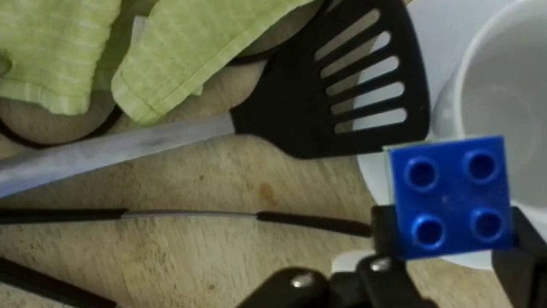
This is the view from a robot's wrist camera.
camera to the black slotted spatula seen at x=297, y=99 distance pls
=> around 30.8cm
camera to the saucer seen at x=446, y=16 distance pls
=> around 29.9cm
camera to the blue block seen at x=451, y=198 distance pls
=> around 14.3cm
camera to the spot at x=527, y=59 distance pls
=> around 25.3cm
